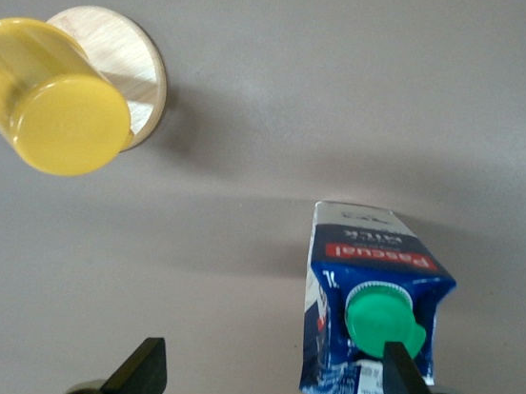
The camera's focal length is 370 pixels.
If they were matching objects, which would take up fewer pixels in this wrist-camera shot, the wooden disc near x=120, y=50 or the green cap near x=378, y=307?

the wooden disc

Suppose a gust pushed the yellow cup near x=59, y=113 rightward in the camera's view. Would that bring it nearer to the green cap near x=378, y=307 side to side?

yes

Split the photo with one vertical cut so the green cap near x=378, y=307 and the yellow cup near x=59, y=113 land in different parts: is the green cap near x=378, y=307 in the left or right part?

right

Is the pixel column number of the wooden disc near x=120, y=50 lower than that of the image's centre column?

yes

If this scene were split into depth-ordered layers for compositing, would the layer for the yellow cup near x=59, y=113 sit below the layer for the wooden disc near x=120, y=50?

no

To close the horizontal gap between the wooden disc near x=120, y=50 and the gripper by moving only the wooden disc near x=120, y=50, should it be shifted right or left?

right

